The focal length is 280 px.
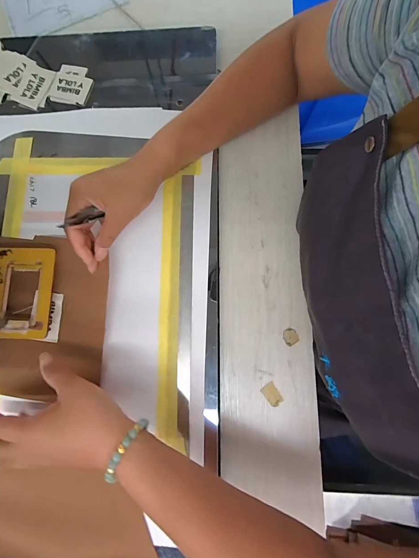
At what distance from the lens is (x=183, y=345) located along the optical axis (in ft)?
1.180

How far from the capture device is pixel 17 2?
40.3 cm

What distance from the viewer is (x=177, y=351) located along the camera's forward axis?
14.01 inches

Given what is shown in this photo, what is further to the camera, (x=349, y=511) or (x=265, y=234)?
(x=349, y=511)

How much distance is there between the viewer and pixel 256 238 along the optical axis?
14.60 inches

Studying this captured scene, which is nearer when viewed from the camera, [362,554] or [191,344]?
[362,554]

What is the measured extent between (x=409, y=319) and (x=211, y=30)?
44.2cm

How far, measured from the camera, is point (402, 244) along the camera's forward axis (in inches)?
8.26

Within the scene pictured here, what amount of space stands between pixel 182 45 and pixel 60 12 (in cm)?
22.0

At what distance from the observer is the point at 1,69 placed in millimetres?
358

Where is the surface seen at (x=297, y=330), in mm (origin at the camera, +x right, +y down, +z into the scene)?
(107, 58, 365)

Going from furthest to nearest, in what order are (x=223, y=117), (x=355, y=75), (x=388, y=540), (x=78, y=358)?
(x=388, y=540)
(x=78, y=358)
(x=223, y=117)
(x=355, y=75)

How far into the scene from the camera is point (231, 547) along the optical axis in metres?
0.248

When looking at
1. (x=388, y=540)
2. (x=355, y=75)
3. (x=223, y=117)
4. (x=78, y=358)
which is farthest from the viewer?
(x=388, y=540)

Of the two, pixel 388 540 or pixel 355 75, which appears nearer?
pixel 355 75

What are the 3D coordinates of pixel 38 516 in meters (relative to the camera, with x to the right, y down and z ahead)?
(-0.184, 0.249, 0.337)

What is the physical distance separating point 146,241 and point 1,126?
0.911 ft

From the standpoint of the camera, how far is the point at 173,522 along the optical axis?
25.1cm

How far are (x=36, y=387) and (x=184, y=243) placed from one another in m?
0.240

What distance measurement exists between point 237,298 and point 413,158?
0.754 ft

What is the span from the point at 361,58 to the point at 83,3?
445 mm

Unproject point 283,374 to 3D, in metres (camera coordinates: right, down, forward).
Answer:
(0.087, 0.109, 0.362)

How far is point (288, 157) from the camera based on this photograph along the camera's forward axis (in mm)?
370
